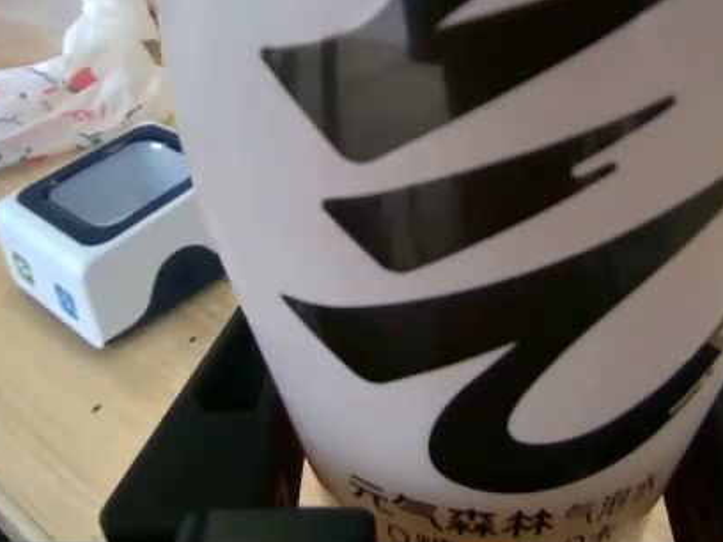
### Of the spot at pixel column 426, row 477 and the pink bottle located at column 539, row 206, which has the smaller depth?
pink bottle located at column 539, row 206

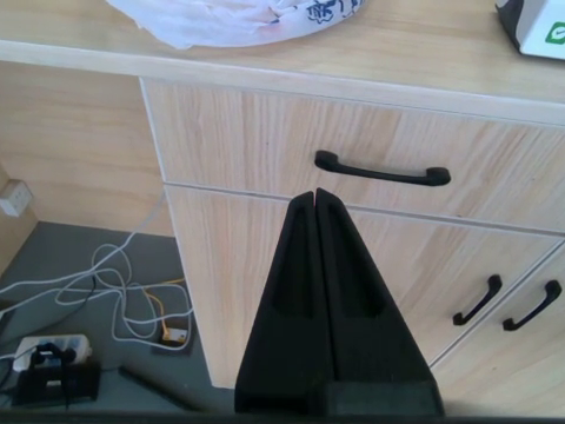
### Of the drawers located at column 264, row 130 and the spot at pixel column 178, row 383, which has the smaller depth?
drawers located at column 264, row 130

